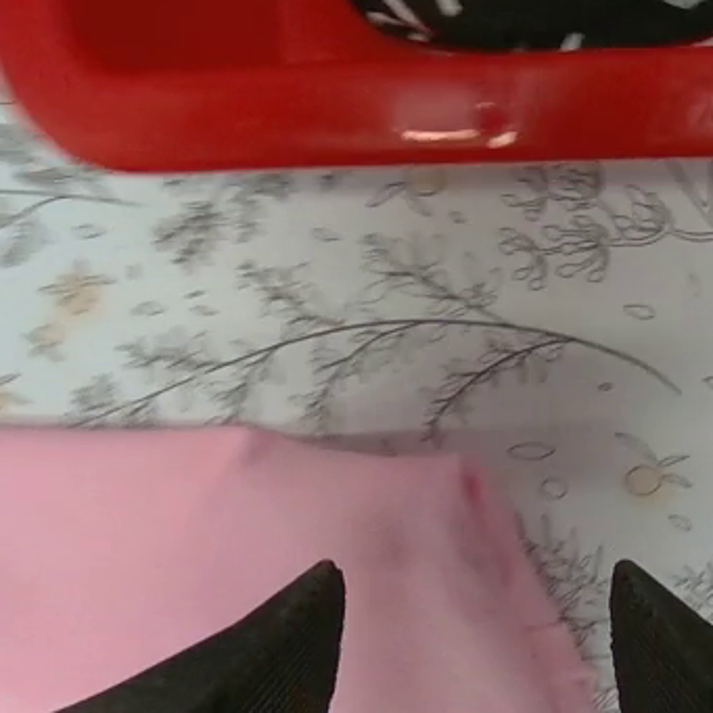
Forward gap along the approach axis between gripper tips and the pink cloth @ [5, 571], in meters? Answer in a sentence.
Measured along the approach axis, the fingertips are short of the pink cloth @ [5, 571] by 0.049 m.
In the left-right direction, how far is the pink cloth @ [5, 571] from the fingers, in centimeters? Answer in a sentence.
The sideways correction needed to align the end effector with the pink cloth @ [5, 571] is 13.8 cm left.
